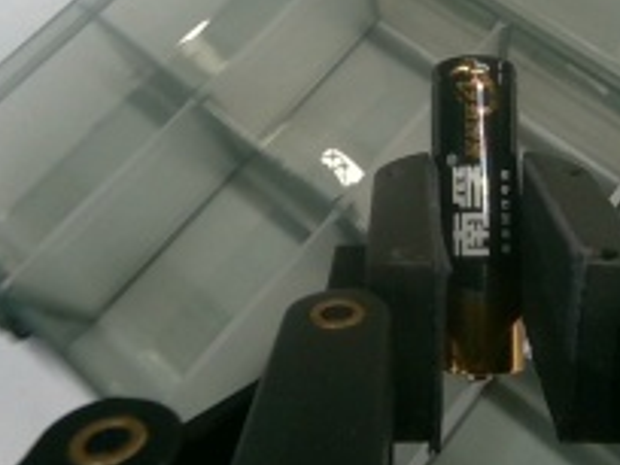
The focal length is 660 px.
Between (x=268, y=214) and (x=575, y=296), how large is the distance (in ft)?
0.439

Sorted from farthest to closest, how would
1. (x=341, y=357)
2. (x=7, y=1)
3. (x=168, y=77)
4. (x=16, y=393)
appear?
1. (x=7, y=1)
2. (x=16, y=393)
3. (x=168, y=77)
4. (x=341, y=357)

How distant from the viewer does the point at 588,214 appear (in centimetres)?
8.1

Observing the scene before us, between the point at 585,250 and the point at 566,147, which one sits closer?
the point at 585,250

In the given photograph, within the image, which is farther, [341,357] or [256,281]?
[256,281]

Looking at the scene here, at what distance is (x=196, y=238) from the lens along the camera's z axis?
20.1 cm

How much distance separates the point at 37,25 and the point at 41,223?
0.074 m

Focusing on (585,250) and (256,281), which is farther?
(256,281)

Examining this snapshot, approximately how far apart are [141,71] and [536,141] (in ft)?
0.412

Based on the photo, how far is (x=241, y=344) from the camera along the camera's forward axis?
0.154 metres

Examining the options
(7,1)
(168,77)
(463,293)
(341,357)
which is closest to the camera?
(341,357)

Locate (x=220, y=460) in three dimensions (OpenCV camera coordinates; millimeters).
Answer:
(-8, 22, 69)

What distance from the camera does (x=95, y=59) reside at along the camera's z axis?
20.2 cm

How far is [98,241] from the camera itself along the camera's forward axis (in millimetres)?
177

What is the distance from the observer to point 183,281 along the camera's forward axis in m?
0.198

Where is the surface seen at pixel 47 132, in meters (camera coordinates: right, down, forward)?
(-0.076, -0.030, 0.208)

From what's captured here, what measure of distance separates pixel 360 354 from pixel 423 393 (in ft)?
0.053

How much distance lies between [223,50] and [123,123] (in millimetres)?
39

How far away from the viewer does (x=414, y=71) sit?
0.667 ft

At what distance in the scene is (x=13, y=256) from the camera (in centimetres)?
21.3

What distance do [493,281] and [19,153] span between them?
0.159 m

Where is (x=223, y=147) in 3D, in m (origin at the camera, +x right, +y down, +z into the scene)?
(-0.024, -0.024, 0.192)

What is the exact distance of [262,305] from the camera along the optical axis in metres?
0.152
